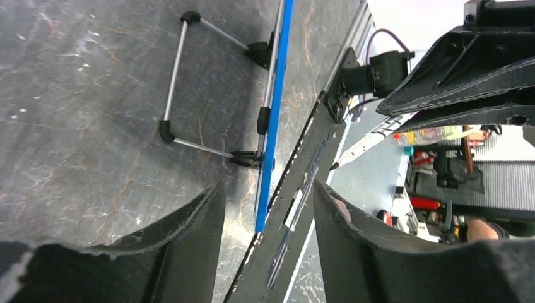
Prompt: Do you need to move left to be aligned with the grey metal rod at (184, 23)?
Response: Yep.

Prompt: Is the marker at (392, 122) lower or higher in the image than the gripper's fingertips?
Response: Higher.

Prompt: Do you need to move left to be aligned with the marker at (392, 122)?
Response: Nope.

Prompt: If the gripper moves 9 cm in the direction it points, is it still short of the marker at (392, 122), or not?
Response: Nope.

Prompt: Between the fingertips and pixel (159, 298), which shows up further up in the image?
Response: The fingertips.

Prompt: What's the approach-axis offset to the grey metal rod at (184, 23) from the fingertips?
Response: 233 mm.

